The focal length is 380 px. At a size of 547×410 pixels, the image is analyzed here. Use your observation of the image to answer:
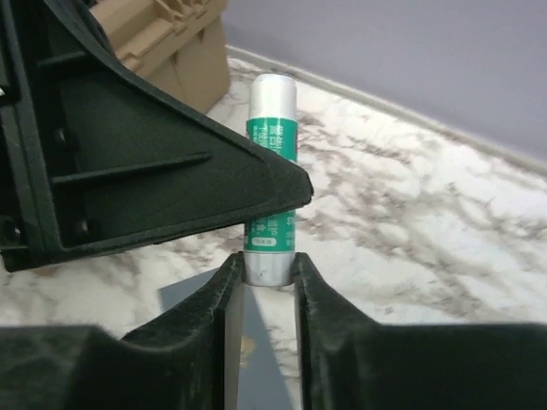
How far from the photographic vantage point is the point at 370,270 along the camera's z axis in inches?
17.90

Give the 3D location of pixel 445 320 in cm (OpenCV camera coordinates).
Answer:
(19.3, 13.0, 41.2)

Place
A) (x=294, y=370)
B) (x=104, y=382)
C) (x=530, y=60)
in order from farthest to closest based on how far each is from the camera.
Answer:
(x=530, y=60)
(x=294, y=370)
(x=104, y=382)

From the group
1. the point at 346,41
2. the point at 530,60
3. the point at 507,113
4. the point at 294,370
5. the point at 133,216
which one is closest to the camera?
the point at 133,216

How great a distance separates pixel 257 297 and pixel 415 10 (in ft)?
1.384

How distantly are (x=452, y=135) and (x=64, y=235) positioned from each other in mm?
569

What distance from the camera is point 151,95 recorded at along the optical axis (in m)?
0.123

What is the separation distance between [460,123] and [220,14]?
384 millimetres

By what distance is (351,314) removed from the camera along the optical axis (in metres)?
0.086

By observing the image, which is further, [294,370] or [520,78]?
[520,78]

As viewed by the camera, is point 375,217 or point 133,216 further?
point 375,217

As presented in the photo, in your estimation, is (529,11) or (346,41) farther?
(346,41)

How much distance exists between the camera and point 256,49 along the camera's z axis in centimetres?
70.6

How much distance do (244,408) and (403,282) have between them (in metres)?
0.227

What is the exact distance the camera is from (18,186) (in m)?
0.112

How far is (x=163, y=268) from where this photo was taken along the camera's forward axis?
0.484m

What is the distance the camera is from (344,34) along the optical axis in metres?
0.577

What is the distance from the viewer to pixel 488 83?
49.9cm

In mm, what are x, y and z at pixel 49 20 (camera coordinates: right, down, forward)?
(-74, -61, 128)

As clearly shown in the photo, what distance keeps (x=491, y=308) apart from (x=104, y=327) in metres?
0.450

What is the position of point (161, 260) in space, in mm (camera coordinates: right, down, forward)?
(-144, 72, 490)

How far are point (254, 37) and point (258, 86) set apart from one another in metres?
0.614

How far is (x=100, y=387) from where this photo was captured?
42mm
